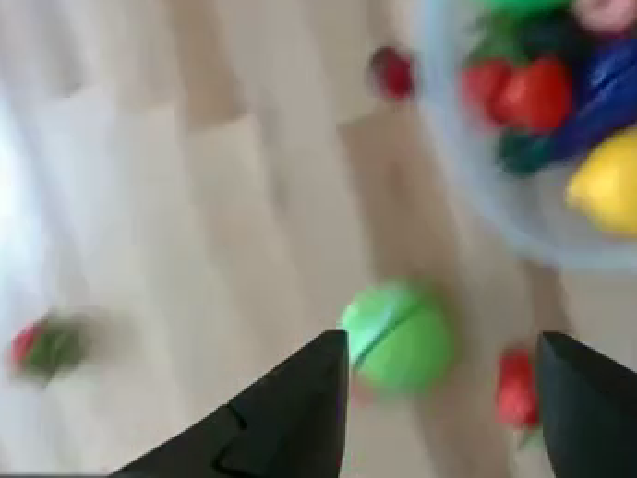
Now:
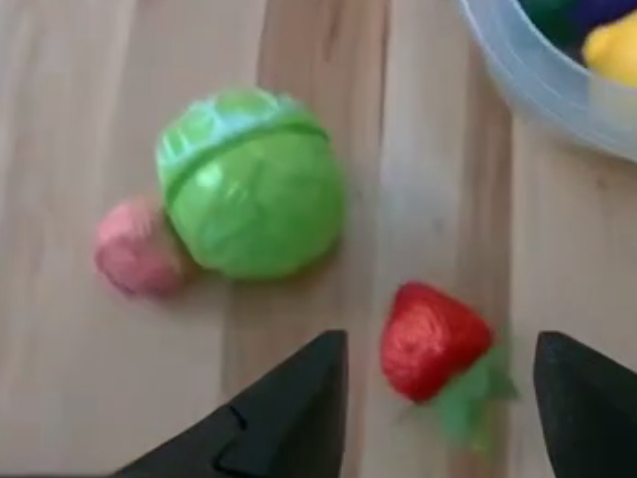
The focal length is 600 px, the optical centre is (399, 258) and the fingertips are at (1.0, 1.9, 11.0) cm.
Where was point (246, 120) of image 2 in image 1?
[382, 318]
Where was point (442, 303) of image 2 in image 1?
[527, 371]
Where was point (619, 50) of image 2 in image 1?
[587, 195]
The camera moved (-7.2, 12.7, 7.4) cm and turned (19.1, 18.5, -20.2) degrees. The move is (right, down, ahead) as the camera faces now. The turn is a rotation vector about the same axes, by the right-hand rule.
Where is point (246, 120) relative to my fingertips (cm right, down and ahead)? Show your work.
Same point in image 1: (382, 318)
Lens distortion: small
Corrected for the turn = (382, 318) rotated by (-19.1, -18.5, 20.2) degrees = (106, 496)
Disparity in y = 496 - 120 = 376 px
Pixels from centre = 496 - 258 = 238 px
Depth = (focal length * move down - pixels from centre * move ahead) / disparity = (600 * 12.7 - 238 * 7.4) / 376 = (7620 - 1761.2) / 376 = 5858.8 / 376 = 15.6 cm
Right of the camera = (x - centre x) * depth / focal length = (246 - 399) * 15.6 / 600 = -4.0 cm
Down from the camera = (y - centre y) * depth / focal length = (120 - 258) * 15.6 / 600 = -3.6 cm
Offset = (right, down, depth) - fingertips = (-4.0, -3.6, 15.6) - (1.0, 1.9, 11.0) = (-5.0, -5.5, 4.6) cm
Would closing now pinch that exact spot? no
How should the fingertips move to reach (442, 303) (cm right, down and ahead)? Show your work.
Same point in image 1: (527, 371)
Lens distortion: small
Corrected for the turn = (527, 371) rotated by (-19.1, -18.5, 20.2) degrees = (245, 605)
Disparity in y = 605 - 303 = 302 px
Pixels from centre = 605 - 258 = 347 px
Depth = (focal length * move down - pixels from centre * move ahead) / disparity = (600 * 12.7 - 347 * 7.4) / 302 = (7620 - 2567.8) / 302 = 5052.2 / 302 = 16.7 cm
Right of the camera = (x - centre x) * depth / focal length = (442 - 399) * 16.7 / 600 = 1.2 cm
Down from the camera = (y - centre y) * depth / focal length = (303 - 258) * 16.7 / 600 = 1.3 cm
Offset = (right, down, depth) - fingertips = (1.2, 1.3, 16.7) - (1.0, 1.9, 11.0) = (0.2, -0.6, 5.7) cm
Would closing now pinch that exact spot? no
